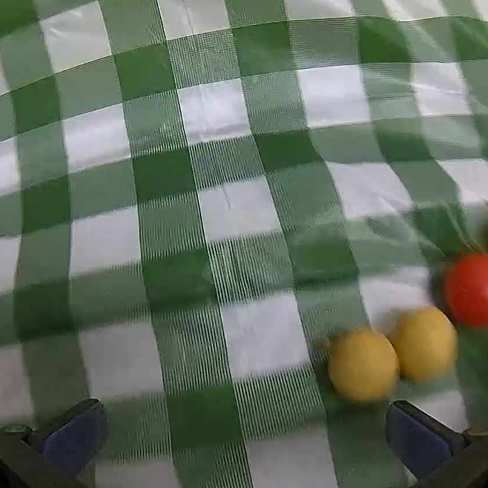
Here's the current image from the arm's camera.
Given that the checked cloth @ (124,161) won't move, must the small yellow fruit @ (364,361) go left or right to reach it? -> left
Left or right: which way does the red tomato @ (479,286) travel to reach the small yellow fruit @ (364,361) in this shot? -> left
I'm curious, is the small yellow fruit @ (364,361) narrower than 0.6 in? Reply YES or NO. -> NO
